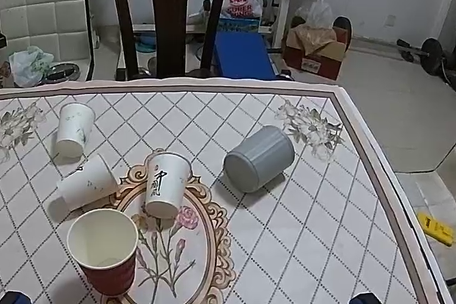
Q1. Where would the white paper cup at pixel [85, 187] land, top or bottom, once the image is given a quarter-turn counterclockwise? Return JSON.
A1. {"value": "bottom"}

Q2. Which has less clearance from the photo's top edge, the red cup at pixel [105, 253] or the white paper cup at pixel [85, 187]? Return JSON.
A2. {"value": "the white paper cup"}

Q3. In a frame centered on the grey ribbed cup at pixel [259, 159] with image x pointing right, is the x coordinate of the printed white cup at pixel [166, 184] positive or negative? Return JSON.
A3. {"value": "negative"}

